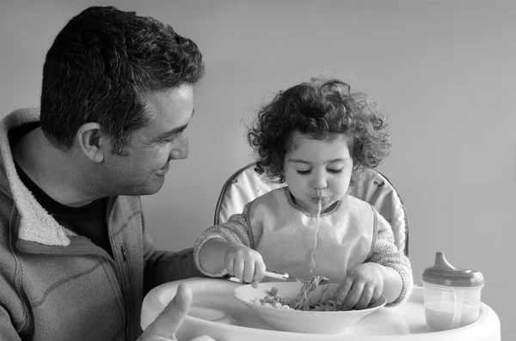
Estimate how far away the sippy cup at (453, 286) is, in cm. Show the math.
Endpoints: (440, 251), (440, 331)
True size ≈ 13.9 cm
Apparent size = 331 - 251 = 80 px
Focal length ≈ 540 px
Depth = focal length * true size / apparent size = 540 * 13.9 / 80 = 93.8 cm
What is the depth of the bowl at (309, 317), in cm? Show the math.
Endpoints: (234, 296), (385, 303)
True size ≈ 25.3 cm
Apparent size = sqrt((385 - 234)^2 + (303 - 296)^2) = 151 px
Depth = focal length * true size / apparent size = 540 * 25.3 / 151 = 90.5 cm
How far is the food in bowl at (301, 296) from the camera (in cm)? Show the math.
Endpoints: (259, 301), (335, 301)
True size ≈ 14.7 cm
Apparent size = 335 - 259 = 76 px
Depth = focal length * true size / apparent size = 540 * 14.7 / 76 = 104.4 cm
